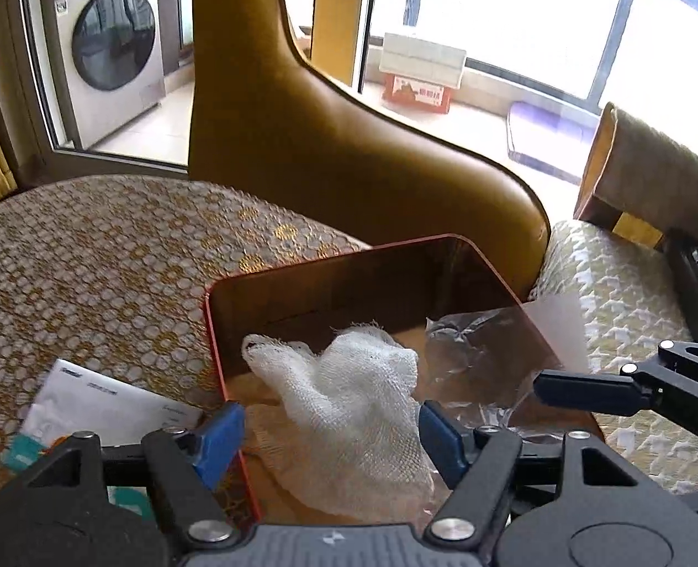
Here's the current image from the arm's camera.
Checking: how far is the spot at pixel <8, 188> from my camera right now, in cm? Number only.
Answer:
109.8
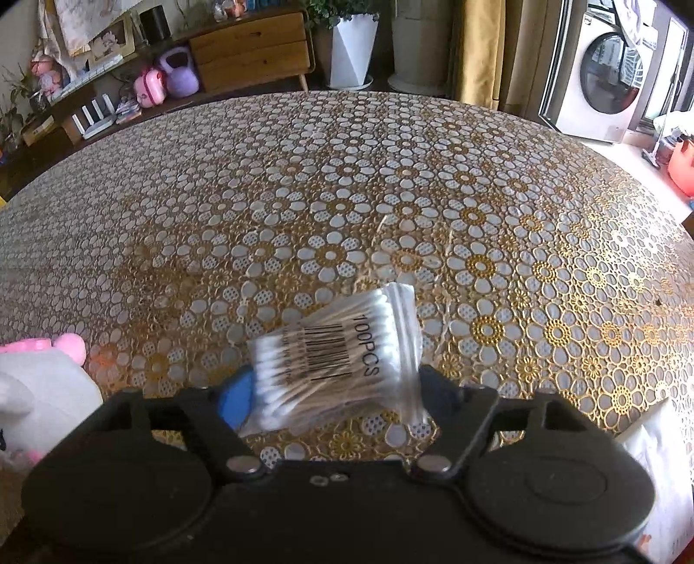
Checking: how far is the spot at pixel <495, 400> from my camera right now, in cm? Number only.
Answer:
8.1
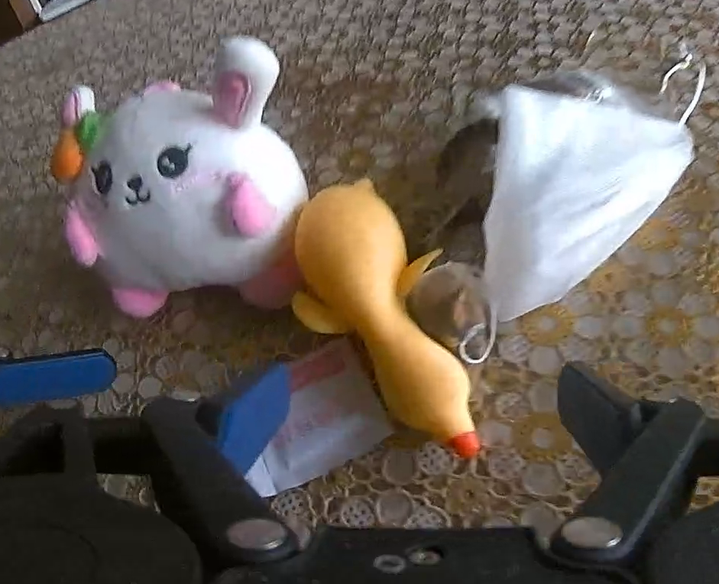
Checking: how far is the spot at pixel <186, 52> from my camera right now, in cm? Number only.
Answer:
42.4
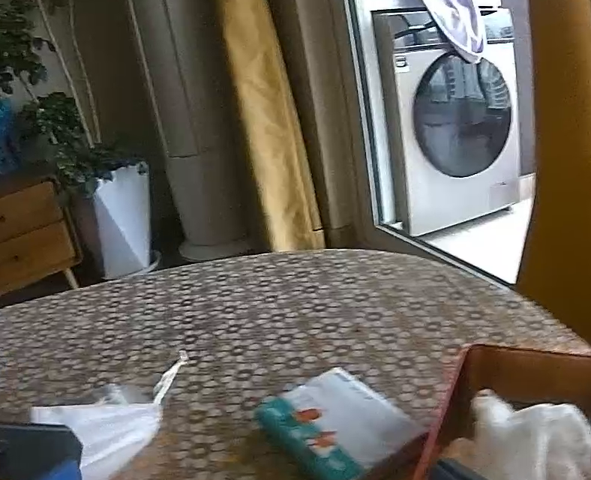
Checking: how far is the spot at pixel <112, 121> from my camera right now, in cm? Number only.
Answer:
191.6
